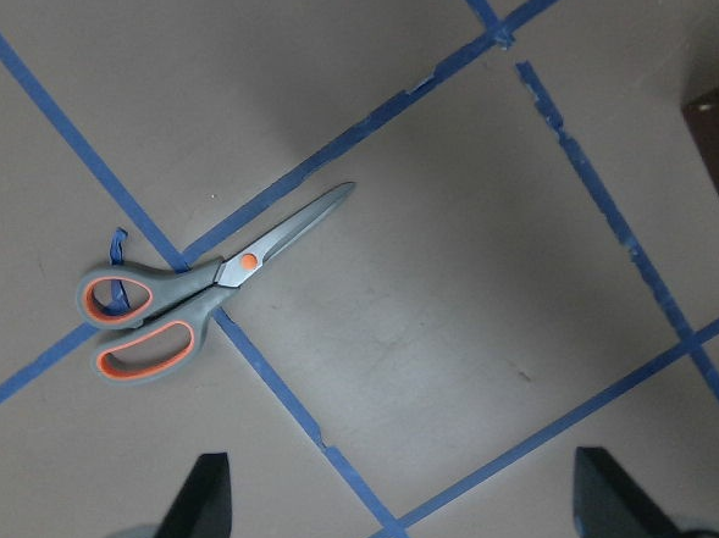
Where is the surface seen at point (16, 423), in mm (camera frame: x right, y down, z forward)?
(-207, 93, 339)

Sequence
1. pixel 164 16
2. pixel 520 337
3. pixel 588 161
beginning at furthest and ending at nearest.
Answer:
pixel 520 337
pixel 588 161
pixel 164 16

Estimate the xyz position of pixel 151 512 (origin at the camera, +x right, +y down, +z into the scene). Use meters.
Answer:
(-0.132, 0.155, 0.360)

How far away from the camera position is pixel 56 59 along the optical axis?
28.8cm

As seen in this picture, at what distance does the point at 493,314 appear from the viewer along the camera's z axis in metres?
0.34

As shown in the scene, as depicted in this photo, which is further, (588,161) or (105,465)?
(105,465)

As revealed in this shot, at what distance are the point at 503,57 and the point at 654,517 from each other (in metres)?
0.25

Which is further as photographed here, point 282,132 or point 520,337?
point 520,337

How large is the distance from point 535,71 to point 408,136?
0.08 metres

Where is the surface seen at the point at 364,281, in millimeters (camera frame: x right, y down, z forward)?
(3, 7, 328)

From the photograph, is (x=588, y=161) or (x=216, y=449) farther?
(x=216, y=449)

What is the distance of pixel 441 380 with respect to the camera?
1.137 feet

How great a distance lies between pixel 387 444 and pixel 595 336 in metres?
0.14

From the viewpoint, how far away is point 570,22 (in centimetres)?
29.7

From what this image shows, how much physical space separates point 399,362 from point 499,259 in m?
0.09

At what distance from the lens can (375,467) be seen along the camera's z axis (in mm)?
360

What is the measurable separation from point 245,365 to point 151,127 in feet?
0.47

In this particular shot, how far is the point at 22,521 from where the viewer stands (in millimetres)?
357

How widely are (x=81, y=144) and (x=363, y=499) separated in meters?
0.27

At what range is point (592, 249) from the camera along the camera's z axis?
330mm

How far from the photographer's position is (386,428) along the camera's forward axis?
0.35 metres

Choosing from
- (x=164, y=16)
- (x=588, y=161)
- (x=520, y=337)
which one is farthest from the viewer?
(x=520, y=337)

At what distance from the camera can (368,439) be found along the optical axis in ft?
1.16
